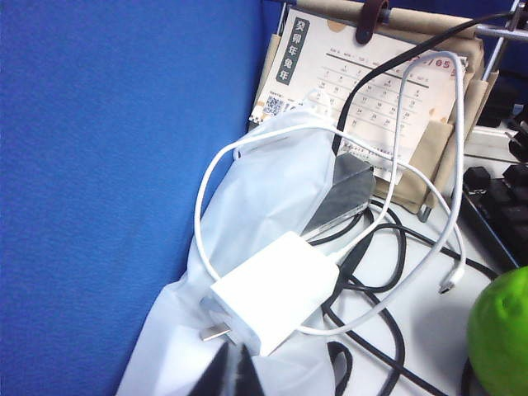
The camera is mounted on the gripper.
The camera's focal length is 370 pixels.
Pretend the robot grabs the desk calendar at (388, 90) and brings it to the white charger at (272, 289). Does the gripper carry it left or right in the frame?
left
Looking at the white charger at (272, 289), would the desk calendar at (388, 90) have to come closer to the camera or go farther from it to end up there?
closer
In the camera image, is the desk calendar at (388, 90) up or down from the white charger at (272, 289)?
up
